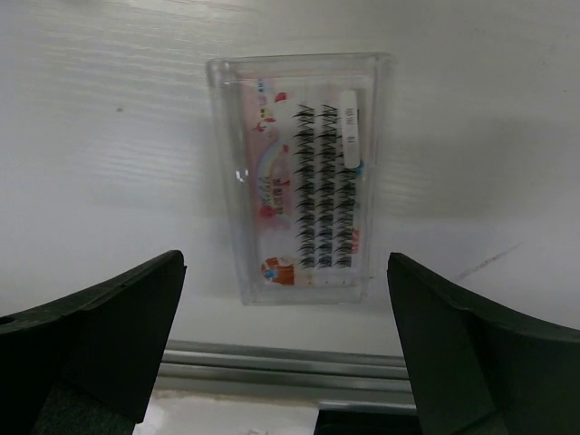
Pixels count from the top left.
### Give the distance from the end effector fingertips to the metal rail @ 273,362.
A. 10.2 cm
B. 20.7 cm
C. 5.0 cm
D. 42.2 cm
A

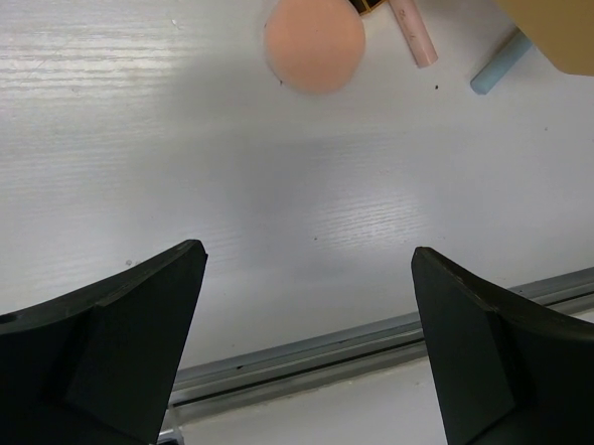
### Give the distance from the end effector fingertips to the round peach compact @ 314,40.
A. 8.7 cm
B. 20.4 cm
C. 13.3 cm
C

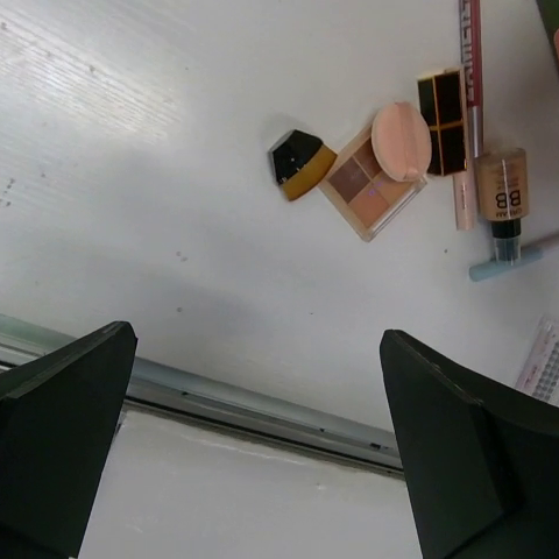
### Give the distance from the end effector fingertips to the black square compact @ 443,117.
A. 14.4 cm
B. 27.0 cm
B

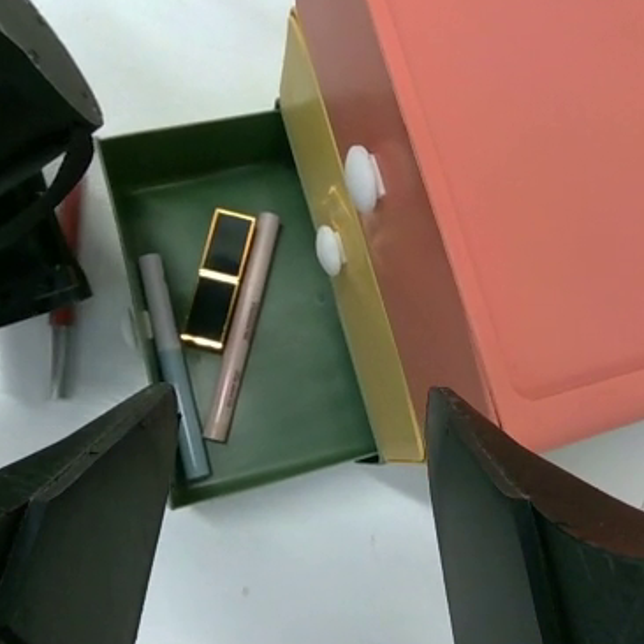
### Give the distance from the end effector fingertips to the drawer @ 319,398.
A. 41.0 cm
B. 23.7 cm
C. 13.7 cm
B

